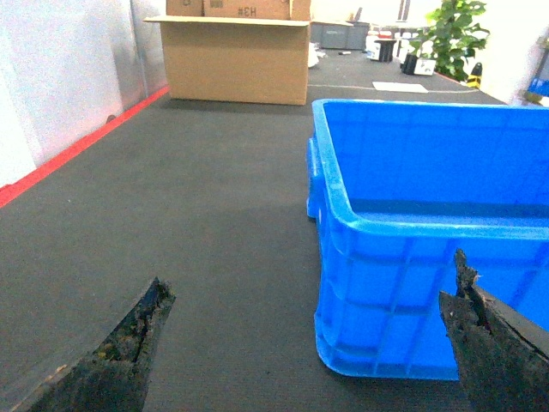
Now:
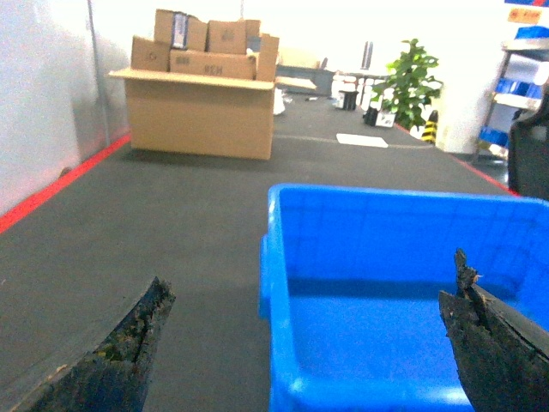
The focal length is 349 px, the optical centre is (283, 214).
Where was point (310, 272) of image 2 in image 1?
[352, 191]
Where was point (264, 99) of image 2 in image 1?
[299, 40]
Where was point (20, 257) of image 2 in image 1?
[80, 184]
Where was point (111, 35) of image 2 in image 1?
out of view
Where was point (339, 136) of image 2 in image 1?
[375, 83]
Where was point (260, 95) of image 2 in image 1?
[295, 35]
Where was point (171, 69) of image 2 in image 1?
[206, 14]
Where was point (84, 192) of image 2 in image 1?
[130, 133]
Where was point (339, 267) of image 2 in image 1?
[381, 185]
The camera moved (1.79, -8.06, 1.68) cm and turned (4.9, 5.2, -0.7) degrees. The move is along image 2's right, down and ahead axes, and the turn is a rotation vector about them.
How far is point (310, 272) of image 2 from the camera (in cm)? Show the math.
Same point in image 1: (352, 191)
Lens distortion: small
Corrected for the turn = (352, 191) rotated by (-4.9, -5.2, 0.7) degrees = (320, 222)
Disparity in y = 222 − 272 = -50 px
Pixels from centre = 222 − 214 = 8 px
Depth = (focal length × move down − pixels from centre × move ahead) / disparity = (349 × (-8.06) − 8 × 1.68) / (-50) = (-2812.94 − 13.44) / (-50) = -2826.38 / (-50) = 56.5 cm
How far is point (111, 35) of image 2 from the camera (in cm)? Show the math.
Same point in image 1: out of view, so can't triangulate
Estimated depth ≈ 112.8 cm
